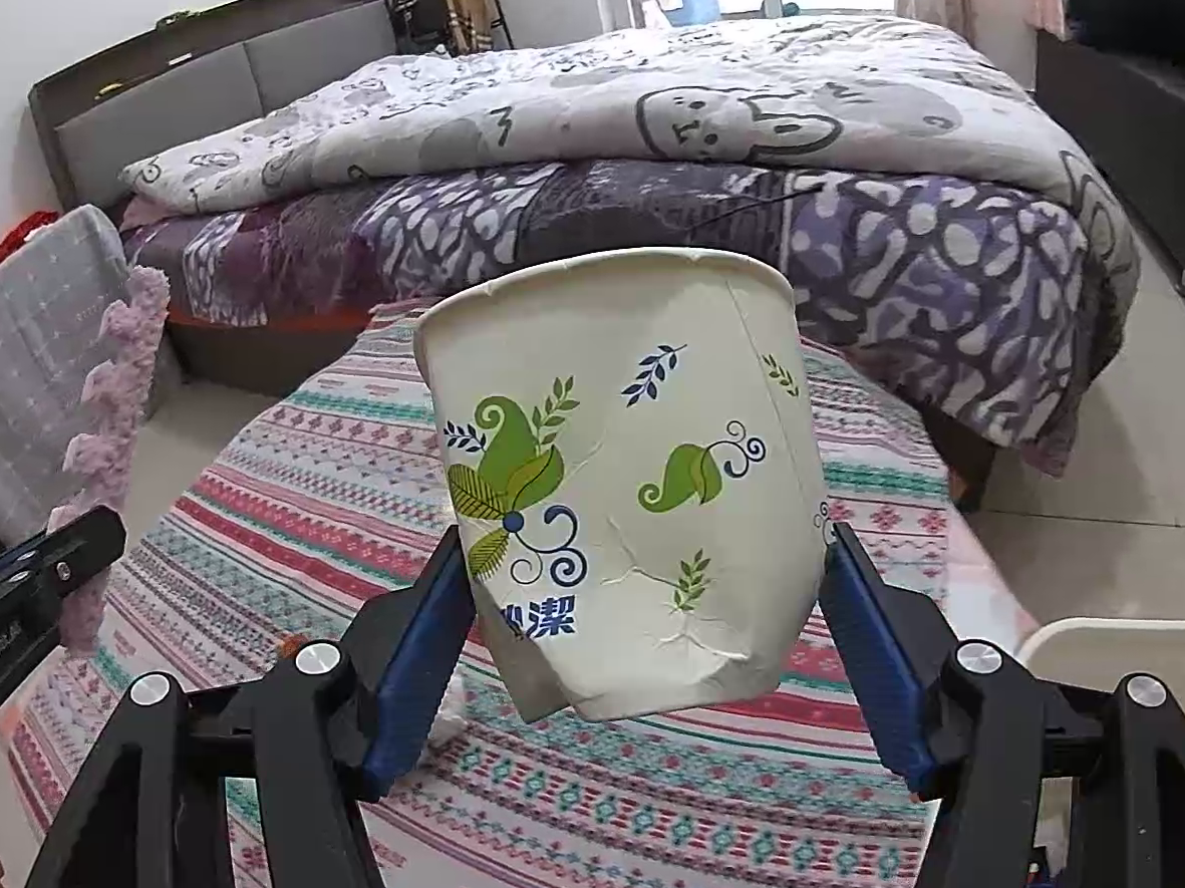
If the robot picked up the paper cup and set it down at the patterned cloth at 715,866, would the object move farther from the camera or closer to the camera? Answer: farther
As seen in the frame, should the paper cup be carried up or down to reach the patterned cloth at 715,866? Answer: down
Considering the gripper fingers open to 20 cm, is the paper cup narrow enough to fit between them? Answer: yes
